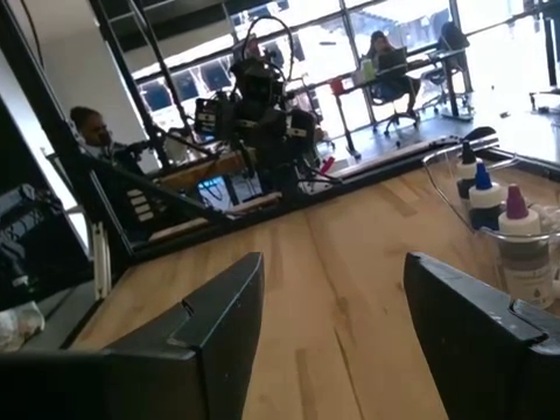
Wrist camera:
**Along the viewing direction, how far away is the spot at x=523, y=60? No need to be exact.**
Somewhere near 142 inches.

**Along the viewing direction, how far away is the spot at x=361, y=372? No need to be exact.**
Somewhere near 12 inches.

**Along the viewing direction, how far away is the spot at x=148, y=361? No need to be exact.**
Somewhere near 2 inches.

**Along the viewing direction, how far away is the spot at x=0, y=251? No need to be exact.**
Somewhere near 33 inches.

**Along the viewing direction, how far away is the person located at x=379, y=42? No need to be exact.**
Somewhere near 148 inches.

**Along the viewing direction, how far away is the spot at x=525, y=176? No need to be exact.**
Somewhere near 21 inches.

